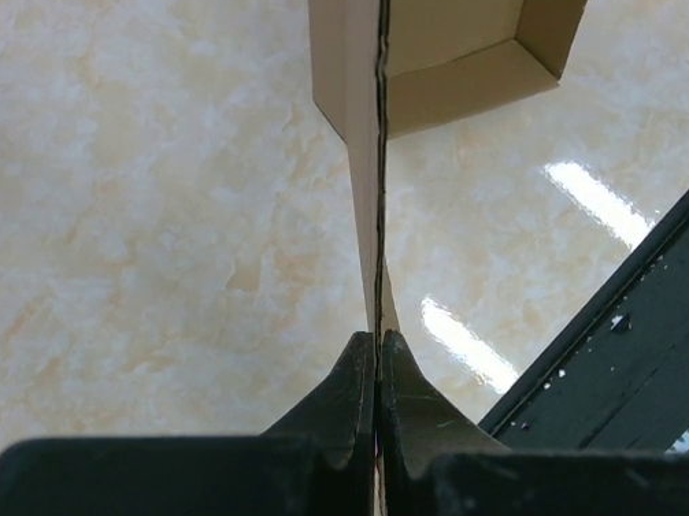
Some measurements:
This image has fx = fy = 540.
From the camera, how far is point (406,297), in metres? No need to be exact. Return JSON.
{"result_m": 0.47}
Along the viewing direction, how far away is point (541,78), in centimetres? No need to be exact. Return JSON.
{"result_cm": 42}
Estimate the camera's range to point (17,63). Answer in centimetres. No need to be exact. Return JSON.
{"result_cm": 52}
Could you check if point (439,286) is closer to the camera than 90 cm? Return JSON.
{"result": true}
